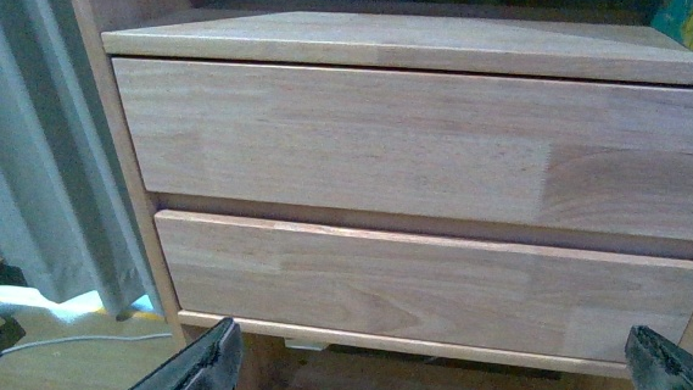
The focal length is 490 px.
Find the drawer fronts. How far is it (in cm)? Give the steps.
Pixel: (426, 146)
Opposite edges: (440, 217), (448, 74)
Size in the image = sqrt((448 - 440)^2 + (217 - 74)^2) = 143 px
Real size: about 12.7 cm
Depth = focal length * real size / size in the image = 490 * 12.7 / 143 = 43.5 cm
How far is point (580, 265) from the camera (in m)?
0.450
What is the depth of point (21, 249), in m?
1.094
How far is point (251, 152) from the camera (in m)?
0.444
